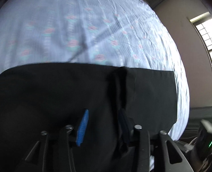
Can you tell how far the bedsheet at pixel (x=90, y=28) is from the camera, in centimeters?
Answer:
approx. 17.3 centimeters
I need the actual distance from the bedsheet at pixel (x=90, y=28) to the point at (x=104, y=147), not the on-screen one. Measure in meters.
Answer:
approx. 0.256 meters
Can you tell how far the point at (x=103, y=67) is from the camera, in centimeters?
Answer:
approx. 16.2 centimeters
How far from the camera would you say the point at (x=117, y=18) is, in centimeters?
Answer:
approx. 22.4 centimeters
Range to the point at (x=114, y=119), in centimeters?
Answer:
approx. 14.9 centimeters
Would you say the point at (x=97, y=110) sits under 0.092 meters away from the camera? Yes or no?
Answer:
no
